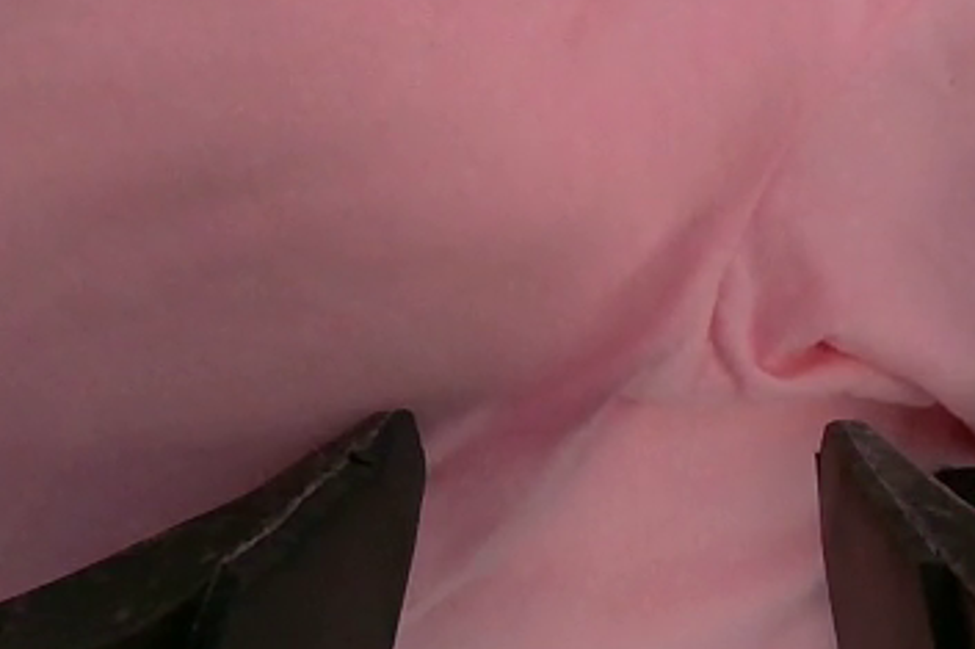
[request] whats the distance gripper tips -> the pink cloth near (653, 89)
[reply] The distance separating the pink cloth near (653, 89) from the fingertips is 5.4 centimetres.
